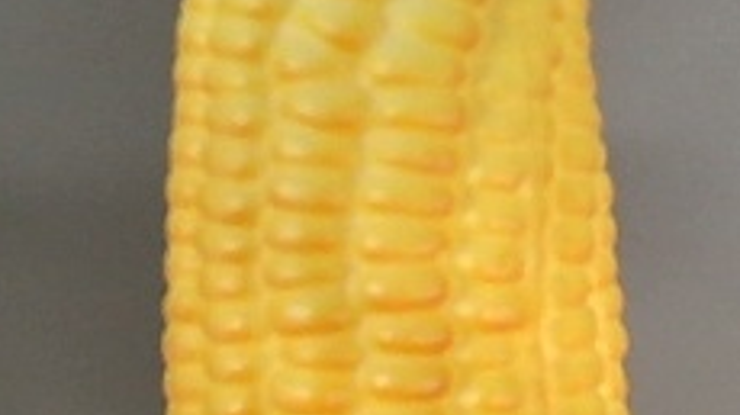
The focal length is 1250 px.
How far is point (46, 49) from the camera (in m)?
0.28
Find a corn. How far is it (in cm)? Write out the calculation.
Location: (394, 339)
Edge pixels: (168, 223), (612, 223)
Size in the image = 612 - 168 = 444 px
Physical size ≈ 3.9 cm
Distance = focal length * physical size / size in the image = 1250 * 3.9 / 444 = 11.0 cm
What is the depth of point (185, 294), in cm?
10.6
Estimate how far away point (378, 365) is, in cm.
10.1
